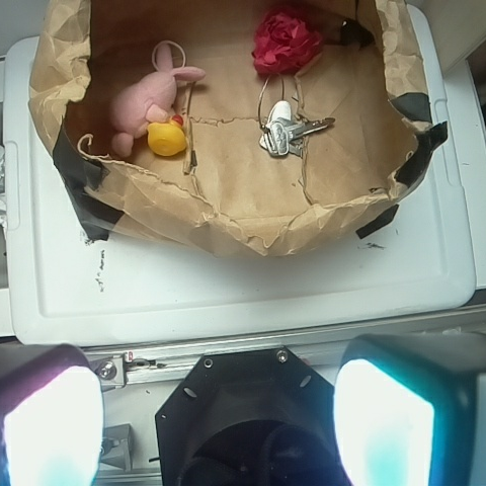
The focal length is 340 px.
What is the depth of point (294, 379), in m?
0.24
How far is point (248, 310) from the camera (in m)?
0.29
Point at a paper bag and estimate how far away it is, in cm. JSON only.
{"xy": [223, 197], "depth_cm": 29.2}
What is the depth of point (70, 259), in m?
0.30
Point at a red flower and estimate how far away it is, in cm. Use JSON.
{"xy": [286, 45], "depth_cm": 27.0}
